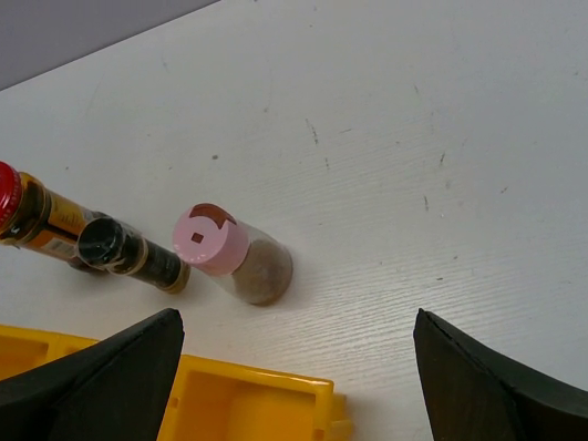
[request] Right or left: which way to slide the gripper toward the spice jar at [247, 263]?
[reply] Looks like left.
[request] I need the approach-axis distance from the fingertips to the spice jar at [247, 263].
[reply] Around 13.6 cm to go.
